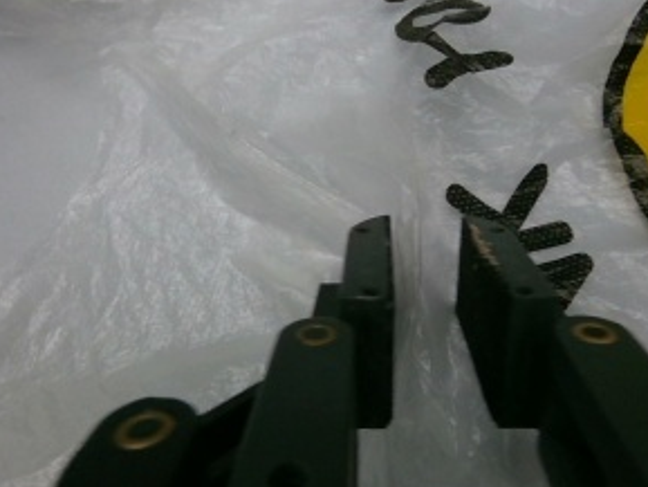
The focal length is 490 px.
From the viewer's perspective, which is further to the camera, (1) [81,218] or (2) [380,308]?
(1) [81,218]

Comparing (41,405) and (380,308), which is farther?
(41,405)

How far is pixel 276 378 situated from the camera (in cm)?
6.6

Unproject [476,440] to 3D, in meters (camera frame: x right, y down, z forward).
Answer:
(0.027, 0.035, 0.083)

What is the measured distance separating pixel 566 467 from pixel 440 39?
0.440 ft

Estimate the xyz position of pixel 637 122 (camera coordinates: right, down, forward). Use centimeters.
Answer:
(8.3, -3.2, 11.9)

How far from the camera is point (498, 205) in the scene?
112mm

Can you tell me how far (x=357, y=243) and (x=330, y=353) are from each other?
3.0cm

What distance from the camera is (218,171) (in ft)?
0.432

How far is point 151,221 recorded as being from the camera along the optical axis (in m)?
0.121

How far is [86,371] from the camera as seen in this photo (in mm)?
100

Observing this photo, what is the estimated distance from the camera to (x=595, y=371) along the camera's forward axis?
0.061m

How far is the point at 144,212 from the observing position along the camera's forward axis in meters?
0.123

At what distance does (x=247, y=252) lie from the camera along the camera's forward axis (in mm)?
113

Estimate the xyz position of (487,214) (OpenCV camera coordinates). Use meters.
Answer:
(0.039, -0.007, 0.112)

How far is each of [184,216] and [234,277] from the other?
0.90 inches

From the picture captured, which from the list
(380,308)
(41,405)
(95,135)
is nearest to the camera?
(380,308)

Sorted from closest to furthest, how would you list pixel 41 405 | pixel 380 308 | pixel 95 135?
1. pixel 380 308
2. pixel 41 405
3. pixel 95 135

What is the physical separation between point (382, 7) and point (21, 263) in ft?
0.432

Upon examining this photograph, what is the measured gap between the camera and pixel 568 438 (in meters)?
0.065

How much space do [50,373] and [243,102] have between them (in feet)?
0.293

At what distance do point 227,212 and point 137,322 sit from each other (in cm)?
3.3

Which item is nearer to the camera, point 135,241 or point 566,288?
point 566,288
